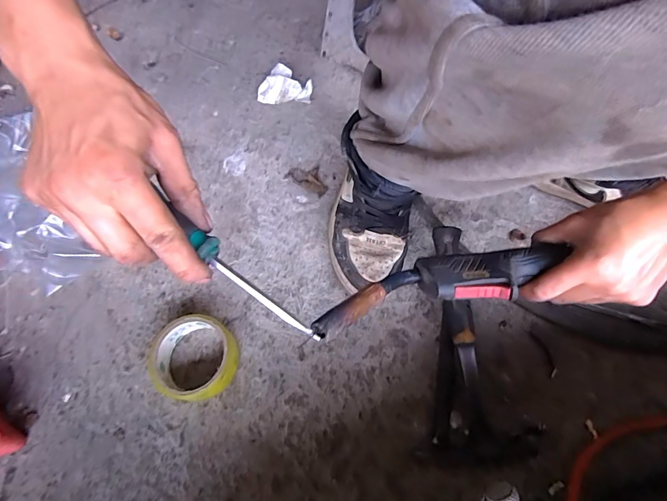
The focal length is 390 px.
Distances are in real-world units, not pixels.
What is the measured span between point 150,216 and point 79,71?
3.61 inches

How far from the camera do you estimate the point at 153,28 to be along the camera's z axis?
75.9cm

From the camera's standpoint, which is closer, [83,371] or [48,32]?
[48,32]

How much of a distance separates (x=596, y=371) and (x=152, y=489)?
0.538 m

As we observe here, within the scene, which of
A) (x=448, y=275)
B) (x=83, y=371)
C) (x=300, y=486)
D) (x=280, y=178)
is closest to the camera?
(x=448, y=275)

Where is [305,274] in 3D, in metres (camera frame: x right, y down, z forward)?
(-0.039, 0.034, 0.533)

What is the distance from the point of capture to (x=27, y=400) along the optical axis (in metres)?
0.468

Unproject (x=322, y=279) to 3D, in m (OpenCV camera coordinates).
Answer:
(-0.015, 0.039, 0.530)

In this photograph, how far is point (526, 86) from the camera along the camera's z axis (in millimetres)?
130

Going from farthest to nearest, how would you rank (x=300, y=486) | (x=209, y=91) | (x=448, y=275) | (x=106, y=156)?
(x=209, y=91) → (x=300, y=486) → (x=448, y=275) → (x=106, y=156)

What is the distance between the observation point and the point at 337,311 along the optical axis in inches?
10.90

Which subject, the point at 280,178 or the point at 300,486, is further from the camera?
the point at 280,178

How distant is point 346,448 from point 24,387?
40.3cm

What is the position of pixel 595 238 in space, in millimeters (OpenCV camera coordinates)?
(215, -10, 316)

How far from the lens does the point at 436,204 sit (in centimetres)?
58.1

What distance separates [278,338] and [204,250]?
26.7 centimetres

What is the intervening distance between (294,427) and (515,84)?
429mm

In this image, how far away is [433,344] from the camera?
0.489 metres

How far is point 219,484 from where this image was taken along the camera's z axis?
1.396 feet

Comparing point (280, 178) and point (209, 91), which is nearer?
point (280, 178)

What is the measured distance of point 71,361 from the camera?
488mm

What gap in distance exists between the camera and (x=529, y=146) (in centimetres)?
15.5

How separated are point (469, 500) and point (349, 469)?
0.132 metres
